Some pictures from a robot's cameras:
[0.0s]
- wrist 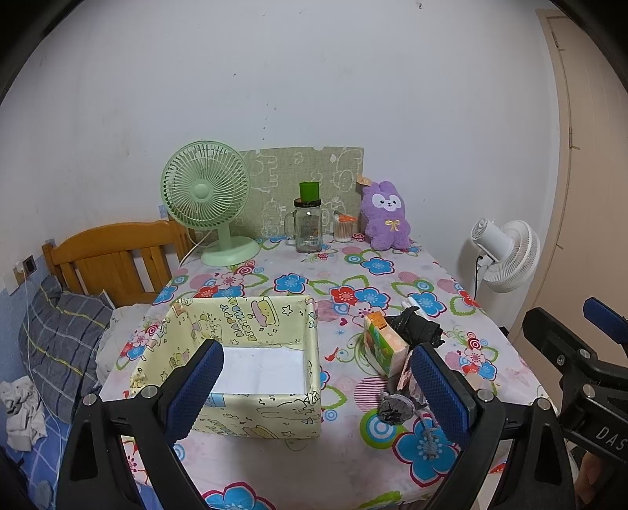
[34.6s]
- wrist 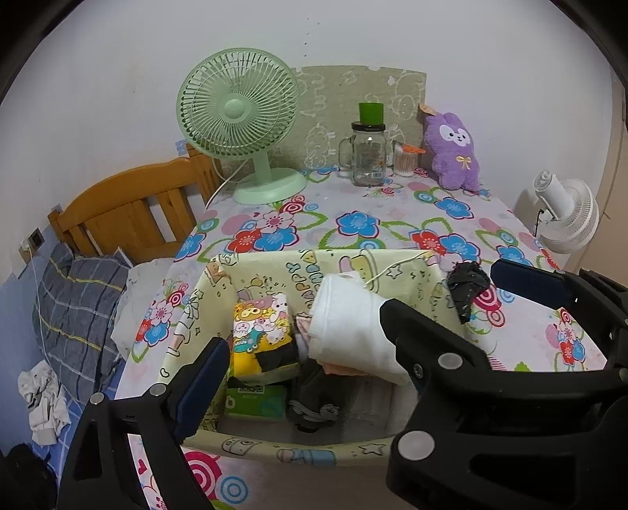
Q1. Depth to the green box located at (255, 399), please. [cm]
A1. 17.2 centimetres.

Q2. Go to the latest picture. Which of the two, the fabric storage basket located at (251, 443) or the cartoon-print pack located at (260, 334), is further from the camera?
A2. The cartoon-print pack.

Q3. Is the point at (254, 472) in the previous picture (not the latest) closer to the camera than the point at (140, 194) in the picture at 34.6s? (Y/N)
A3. Y.

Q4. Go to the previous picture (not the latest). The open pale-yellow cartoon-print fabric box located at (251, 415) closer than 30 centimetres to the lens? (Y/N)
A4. Y.

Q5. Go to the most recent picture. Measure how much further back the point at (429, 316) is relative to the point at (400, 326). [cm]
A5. 8.7 centimetres.

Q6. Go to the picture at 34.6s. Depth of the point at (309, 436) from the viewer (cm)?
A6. 17.0 centimetres.

